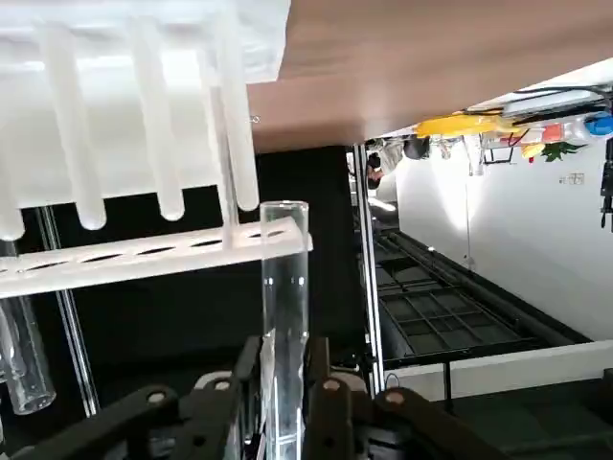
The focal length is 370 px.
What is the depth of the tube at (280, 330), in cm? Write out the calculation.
Physical size ≈ 1.7 cm
Endpoints: (263, 330), (307, 330)
Size in pixels = 307 - 263 = 44 px
Distance = focal length × physical size / size in pixels = 370 × 1.7 / 44 = 14.3 cm
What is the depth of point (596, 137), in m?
0.787
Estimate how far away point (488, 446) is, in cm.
8.3
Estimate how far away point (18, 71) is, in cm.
14.4
